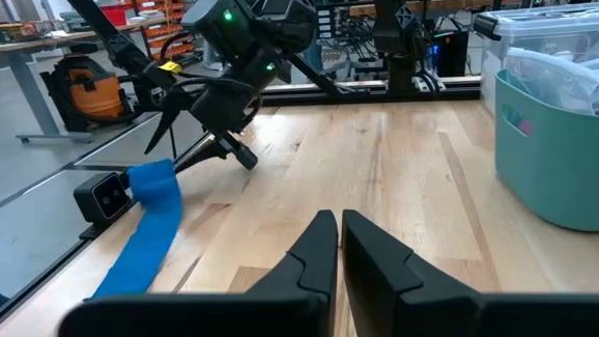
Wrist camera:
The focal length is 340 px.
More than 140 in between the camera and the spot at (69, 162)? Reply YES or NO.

NO

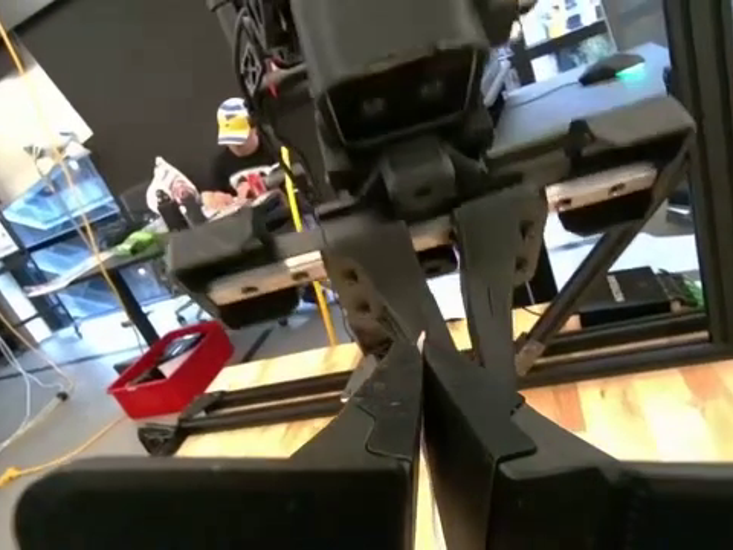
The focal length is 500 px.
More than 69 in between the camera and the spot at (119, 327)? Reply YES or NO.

YES

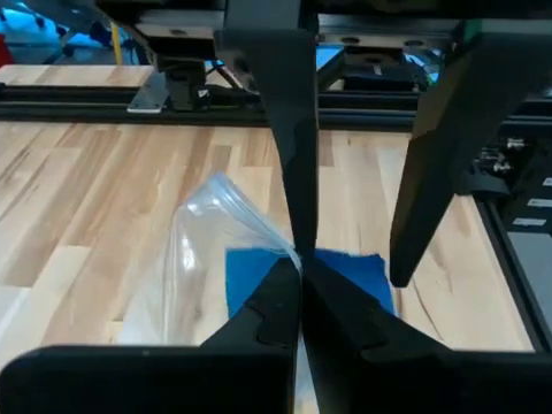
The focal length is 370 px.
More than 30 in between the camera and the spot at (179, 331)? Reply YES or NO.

NO

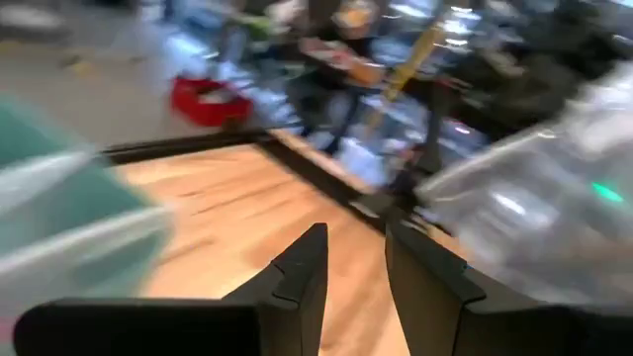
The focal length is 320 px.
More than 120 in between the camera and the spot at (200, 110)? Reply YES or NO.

NO

